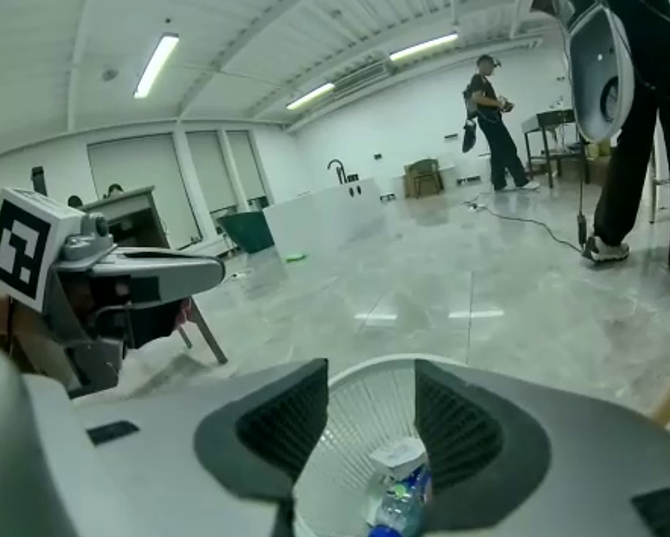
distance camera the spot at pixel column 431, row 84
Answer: It's 11.7 ft away.
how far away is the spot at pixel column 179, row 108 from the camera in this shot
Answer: About 10.5 ft from the camera.
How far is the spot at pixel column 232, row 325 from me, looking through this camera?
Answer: That's 4.1 ft.
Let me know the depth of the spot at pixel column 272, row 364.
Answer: Depth: 2.7 ft.
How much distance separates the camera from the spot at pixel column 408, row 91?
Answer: I'd estimate 12.7 ft.
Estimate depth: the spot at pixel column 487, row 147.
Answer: 11.8 ft, roughly.
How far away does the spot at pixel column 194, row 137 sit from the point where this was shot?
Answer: Close to 12.8 ft.
